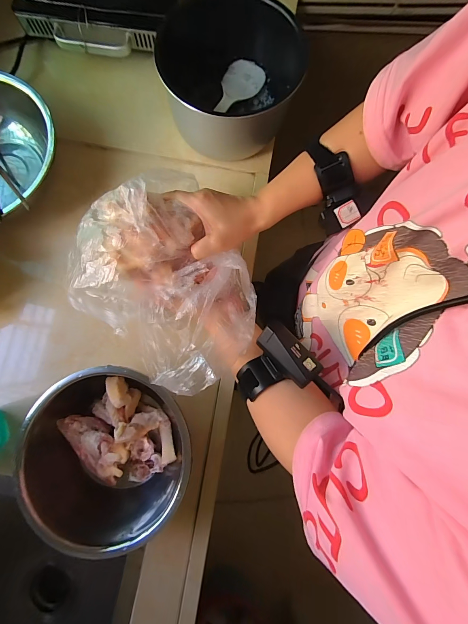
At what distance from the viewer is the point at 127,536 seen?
0.388m

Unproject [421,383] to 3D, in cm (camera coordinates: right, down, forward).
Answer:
(12.4, 4.6, 21.3)

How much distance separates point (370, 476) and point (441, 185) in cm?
22.3

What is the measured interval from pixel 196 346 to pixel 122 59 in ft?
1.775

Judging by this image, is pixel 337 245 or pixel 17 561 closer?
pixel 337 245

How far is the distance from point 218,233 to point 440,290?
8.72 inches

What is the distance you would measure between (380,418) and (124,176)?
0.526 meters

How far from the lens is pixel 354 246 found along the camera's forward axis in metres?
0.319

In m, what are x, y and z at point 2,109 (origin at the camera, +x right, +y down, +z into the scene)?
(-0.387, -0.340, 0.450)

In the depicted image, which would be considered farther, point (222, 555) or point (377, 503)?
point (222, 555)

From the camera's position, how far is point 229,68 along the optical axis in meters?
0.495

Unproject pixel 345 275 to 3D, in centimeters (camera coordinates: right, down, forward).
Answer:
(11.5, -4.1, 31.8)

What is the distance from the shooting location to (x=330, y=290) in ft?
1.134

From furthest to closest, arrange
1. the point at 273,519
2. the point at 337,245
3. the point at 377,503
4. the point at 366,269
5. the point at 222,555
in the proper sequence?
the point at 273,519 > the point at 222,555 > the point at 337,245 > the point at 366,269 > the point at 377,503

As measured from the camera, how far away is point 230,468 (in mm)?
1207

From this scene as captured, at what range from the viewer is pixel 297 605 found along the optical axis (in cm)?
111.6

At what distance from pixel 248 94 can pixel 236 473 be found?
3.997 ft

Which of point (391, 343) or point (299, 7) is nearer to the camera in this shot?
point (391, 343)

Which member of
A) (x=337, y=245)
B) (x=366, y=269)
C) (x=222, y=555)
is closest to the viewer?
(x=366, y=269)

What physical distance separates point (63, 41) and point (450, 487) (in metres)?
0.754

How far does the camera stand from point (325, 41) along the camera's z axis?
25.63 inches

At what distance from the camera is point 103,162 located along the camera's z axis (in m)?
0.509

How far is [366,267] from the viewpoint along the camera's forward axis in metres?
0.287
